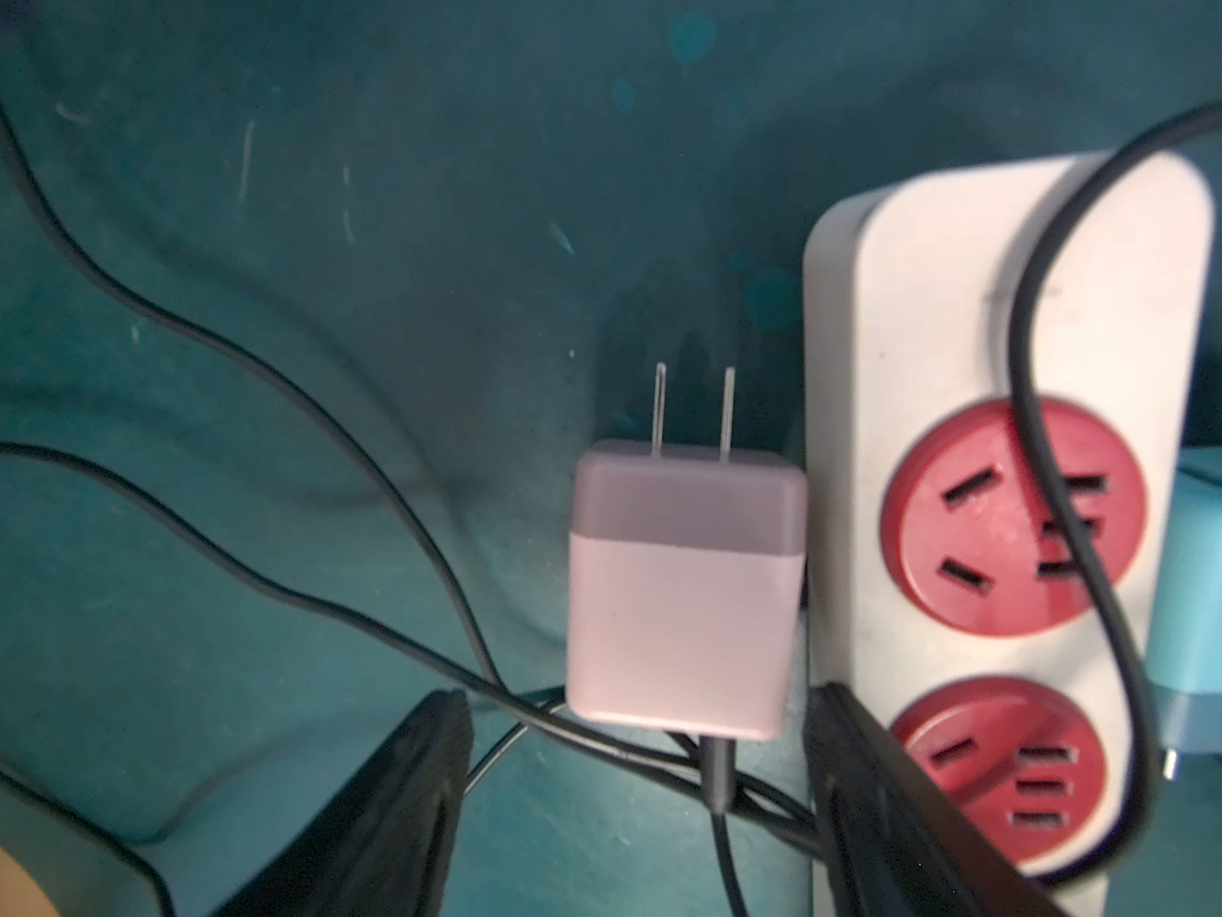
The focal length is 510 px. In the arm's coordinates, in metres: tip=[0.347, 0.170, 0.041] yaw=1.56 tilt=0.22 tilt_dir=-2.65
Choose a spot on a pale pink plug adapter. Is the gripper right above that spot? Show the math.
Pale pink plug adapter: at (686, 517)
Spot straight below the gripper: (657, 619)
Error right in the image: about 0.005 m
Error up in the image: about 0.040 m
Image right, in the arm's axes = (cos(yaw), sin(yaw)) = (cos(1.56), sin(1.56)) = (0.011, 1.000)
Image up, in the arm's axes = (-sin(yaw), cos(yaw)) = (-1.000, 0.011)
Move = error right * image right + error up * image up = 0.005 * (0.011, 1.000) + 0.040 * (-1.000, 0.011) = (-0.040, 0.005) m
New position = tip + move = (0.347, 0.170) + (-0.040, 0.005) = (0.307, 0.175) m
Length of the move = sqrt((-0.040)^2 + 0.005^2) = 0.040 m
Lined up (within 0.02 m)? 0.040 >= 0.02, so no
